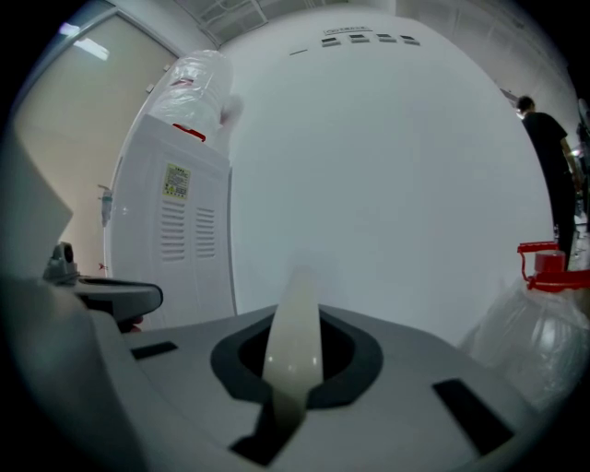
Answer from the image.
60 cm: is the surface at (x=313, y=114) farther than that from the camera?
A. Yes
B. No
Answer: B. No
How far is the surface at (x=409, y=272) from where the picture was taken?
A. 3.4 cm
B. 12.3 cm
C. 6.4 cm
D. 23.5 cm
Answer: D. 23.5 cm
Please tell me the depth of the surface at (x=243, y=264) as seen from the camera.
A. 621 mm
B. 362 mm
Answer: B. 362 mm
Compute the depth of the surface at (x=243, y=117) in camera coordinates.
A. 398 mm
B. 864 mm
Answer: A. 398 mm
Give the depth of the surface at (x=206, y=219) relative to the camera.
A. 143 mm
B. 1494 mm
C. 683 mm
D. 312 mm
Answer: D. 312 mm
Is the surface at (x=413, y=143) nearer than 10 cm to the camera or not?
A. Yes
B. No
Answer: B. No
